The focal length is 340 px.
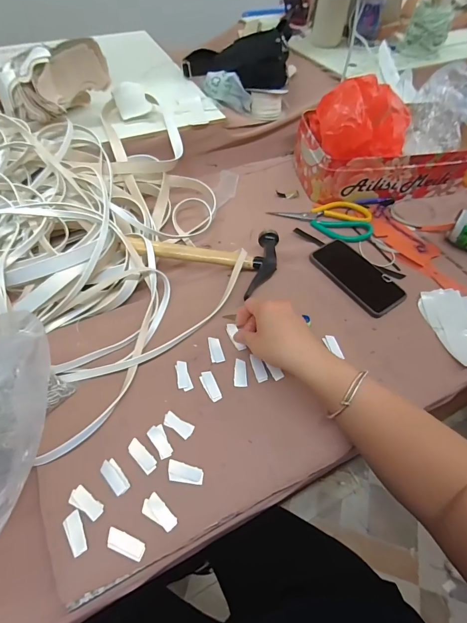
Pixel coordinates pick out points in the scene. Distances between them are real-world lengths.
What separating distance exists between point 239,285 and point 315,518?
0.743m

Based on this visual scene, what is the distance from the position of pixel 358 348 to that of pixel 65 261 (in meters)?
0.419

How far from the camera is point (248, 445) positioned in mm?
398

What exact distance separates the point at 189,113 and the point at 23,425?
63.3 cm

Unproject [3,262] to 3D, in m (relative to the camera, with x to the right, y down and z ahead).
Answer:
(-0.293, -0.062, 0.429)

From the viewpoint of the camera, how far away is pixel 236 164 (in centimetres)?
75.3

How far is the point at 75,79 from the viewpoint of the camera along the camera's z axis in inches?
23.88

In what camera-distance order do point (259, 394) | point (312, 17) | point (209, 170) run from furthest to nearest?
point (312, 17) → point (209, 170) → point (259, 394)

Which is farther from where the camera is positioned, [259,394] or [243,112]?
[243,112]

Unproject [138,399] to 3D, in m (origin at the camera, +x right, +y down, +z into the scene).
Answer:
(-0.115, 0.105, 0.413)

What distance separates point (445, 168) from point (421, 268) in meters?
0.223

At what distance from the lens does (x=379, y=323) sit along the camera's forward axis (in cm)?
52.7

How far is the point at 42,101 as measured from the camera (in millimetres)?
558

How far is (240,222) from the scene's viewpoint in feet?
2.108

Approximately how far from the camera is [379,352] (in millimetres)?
496

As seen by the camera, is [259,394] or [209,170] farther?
[209,170]

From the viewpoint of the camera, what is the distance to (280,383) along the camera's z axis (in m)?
0.440

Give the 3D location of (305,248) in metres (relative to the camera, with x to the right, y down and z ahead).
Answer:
(0.125, -0.110, 0.603)

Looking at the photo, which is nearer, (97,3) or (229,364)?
(229,364)

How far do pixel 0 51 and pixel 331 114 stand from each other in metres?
0.579

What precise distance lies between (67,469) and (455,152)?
0.812m

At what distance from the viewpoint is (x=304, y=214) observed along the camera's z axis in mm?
652

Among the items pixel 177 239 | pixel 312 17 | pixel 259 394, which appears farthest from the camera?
pixel 312 17
